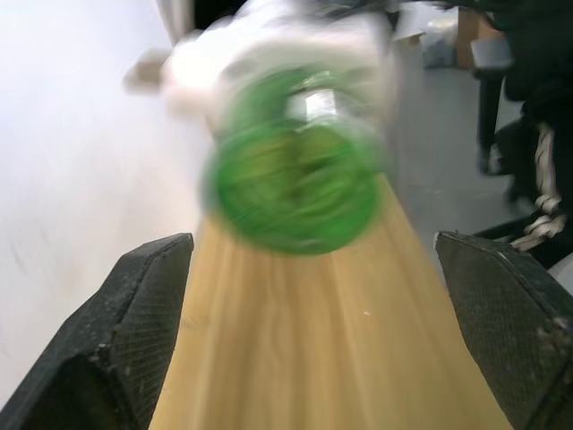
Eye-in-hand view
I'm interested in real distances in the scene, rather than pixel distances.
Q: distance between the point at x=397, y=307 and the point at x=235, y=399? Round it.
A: As the crow flies, the point at x=397, y=307 to the point at x=235, y=399 is 16 centimetres.
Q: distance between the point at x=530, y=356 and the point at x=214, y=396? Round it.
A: As the crow flies, the point at x=530, y=356 to the point at x=214, y=396 is 29 centimetres.
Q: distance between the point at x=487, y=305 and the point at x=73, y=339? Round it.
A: As the crow flies, the point at x=487, y=305 to the point at x=73, y=339 is 8 centimetres.
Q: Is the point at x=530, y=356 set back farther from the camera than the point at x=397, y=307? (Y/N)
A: N.
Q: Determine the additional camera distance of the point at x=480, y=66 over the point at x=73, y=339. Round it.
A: The extra depth of the point at x=480, y=66 over the point at x=73, y=339 is 81 centimetres.
